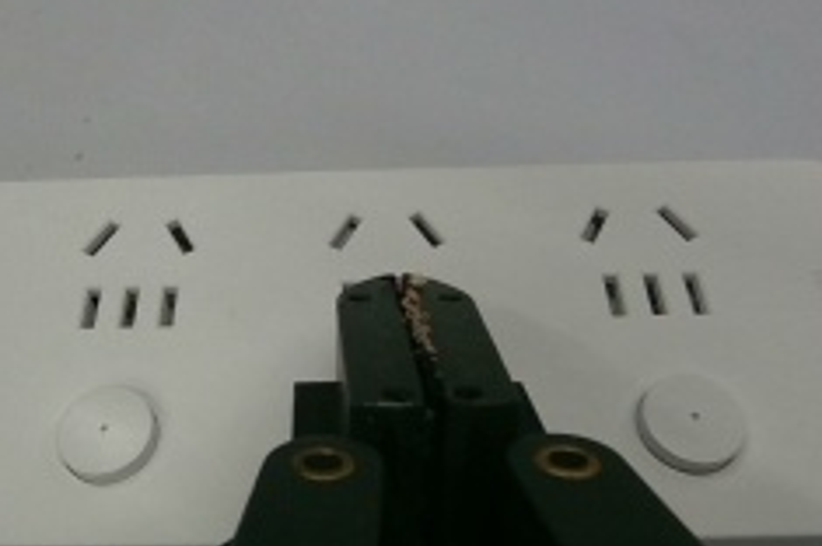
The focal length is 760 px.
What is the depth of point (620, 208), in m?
0.129
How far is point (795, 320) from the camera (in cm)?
11.6
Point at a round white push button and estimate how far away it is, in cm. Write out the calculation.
Location: (694, 428)
Opposite edges: (654, 385), (730, 461)
Size in pixels = √((730 - 654)² + (461 - 385)²) = 107 px
True size ≈ 1.4 cm
Depth = focal length × true size / size in pixels = 760 × 1.4 / 107 = 9.9 cm
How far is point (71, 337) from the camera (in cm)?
12.0
